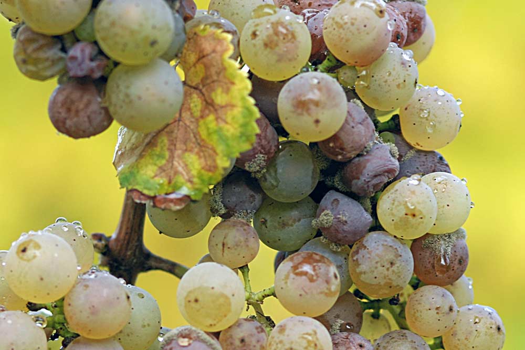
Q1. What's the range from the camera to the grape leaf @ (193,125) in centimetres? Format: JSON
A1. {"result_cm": 20}

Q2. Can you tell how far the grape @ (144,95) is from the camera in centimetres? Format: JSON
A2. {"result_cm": 19}

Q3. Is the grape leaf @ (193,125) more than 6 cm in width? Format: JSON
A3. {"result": false}

